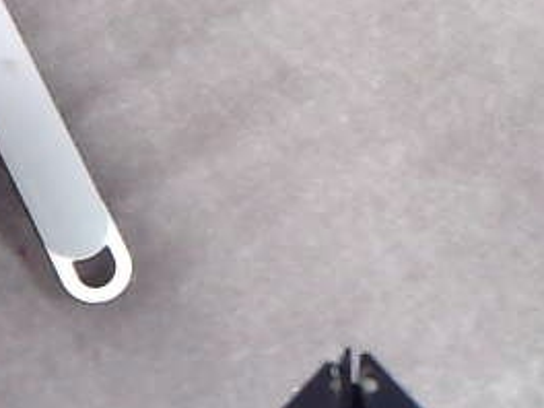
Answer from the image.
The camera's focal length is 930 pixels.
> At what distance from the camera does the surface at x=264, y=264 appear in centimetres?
27.7
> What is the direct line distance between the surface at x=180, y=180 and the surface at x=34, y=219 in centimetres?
4.3
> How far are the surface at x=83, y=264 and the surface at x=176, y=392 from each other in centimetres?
4.4
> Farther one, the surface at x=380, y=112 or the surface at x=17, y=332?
surface at x=380, y=112
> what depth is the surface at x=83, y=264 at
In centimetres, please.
26.5
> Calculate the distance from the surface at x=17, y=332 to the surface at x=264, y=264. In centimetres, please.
7.0
